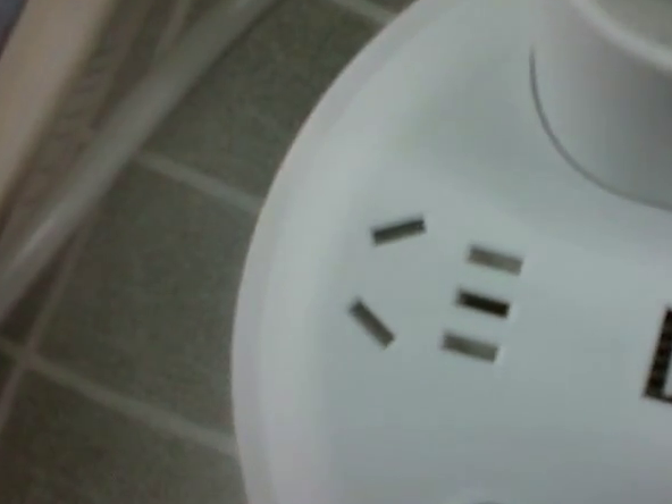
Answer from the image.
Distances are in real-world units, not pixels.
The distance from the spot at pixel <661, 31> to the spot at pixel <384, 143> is 42 mm.
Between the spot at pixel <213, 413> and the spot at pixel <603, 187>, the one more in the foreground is the spot at pixel <603, 187>.
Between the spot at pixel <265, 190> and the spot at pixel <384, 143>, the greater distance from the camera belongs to the spot at pixel <265, 190>.
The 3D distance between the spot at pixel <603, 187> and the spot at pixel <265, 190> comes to 63 mm.
